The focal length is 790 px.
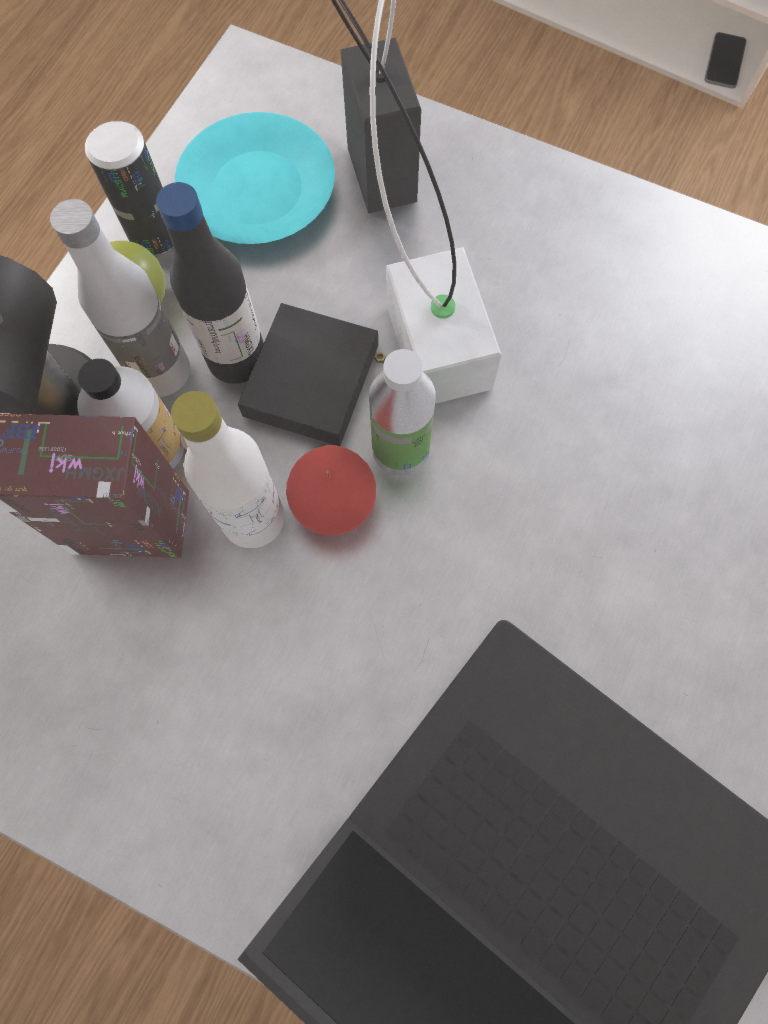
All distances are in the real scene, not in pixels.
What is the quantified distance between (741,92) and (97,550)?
1712mm

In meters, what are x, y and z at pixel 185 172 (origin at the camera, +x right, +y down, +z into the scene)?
(-0.211, -0.360, 0.844)

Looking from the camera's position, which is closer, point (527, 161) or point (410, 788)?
point (410, 788)

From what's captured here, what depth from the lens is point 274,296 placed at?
816 millimetres

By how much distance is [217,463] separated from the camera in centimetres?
57.0

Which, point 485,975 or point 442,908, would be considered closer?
point 485,975

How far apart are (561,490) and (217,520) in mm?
318

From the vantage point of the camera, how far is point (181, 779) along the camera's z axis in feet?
2.204

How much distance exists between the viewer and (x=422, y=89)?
5.706 feet

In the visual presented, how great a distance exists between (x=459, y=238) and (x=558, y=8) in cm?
131.5

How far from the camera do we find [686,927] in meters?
0.623

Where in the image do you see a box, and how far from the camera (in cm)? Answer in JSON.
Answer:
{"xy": [309, 374], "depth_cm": 75.6}

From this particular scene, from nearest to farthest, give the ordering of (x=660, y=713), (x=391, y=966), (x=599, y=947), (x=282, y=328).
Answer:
(x=391, y=966)
(x=599, y=947)
(x=660, y=713)
(x=282, y=328)

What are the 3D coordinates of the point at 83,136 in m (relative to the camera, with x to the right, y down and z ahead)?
(-0.646, -0.808, 1.709)

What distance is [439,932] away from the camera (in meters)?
0.590

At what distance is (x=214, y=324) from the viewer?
2.236 feet

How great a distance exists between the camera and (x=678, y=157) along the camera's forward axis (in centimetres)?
167.6

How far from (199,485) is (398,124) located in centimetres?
39.9
